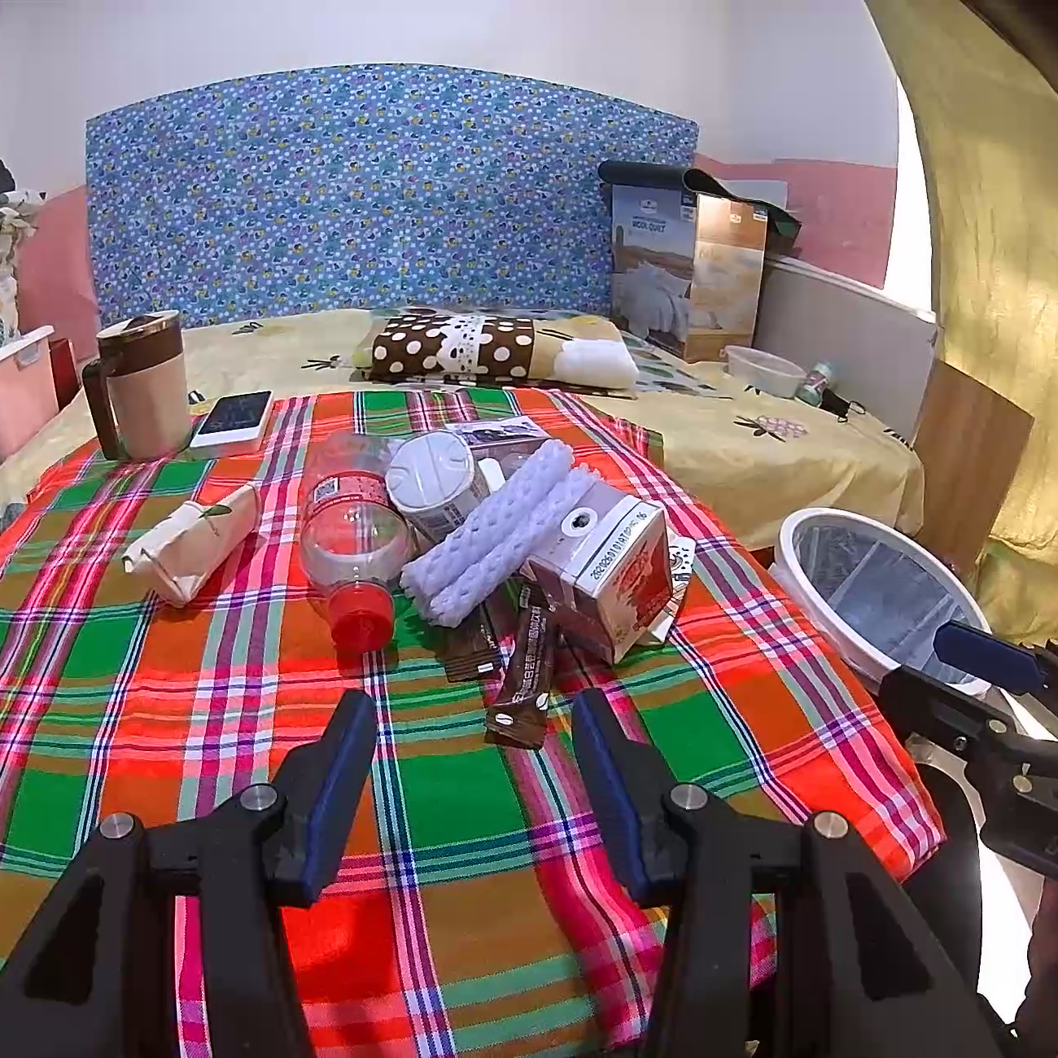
To grasp the white lid seen at <431, 468>, the gripper must open about 4.5 centimeters.
The camera's distance to the checked cloth seen at <476, 920> comes out to 13.8 centimeters.
In the comparison between the cardboard box seen at <603, 567> and the white lid seen at <431, 468>, the closer to the camera is the cardboard box.
